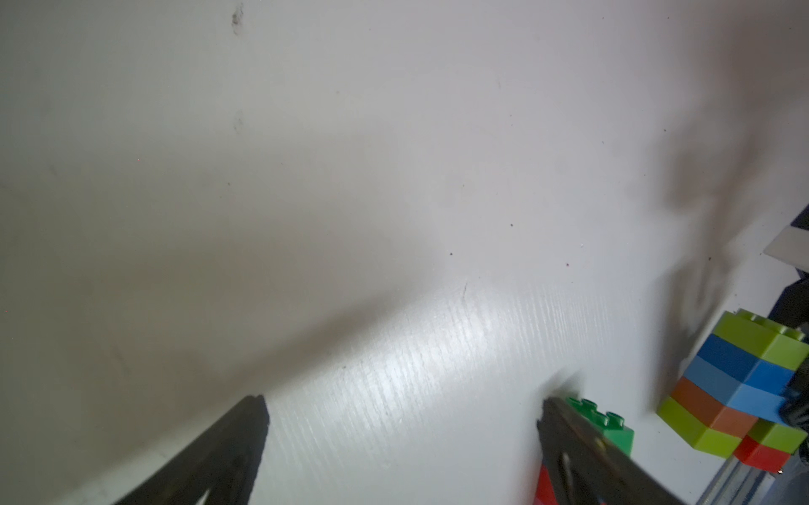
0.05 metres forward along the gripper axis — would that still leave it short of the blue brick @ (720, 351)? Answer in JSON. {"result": true}
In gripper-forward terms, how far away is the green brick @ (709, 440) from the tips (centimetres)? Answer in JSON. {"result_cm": 6.7}
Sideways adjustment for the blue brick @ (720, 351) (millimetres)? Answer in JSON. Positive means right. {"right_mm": 249}
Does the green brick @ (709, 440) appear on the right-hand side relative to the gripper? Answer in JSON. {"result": true}
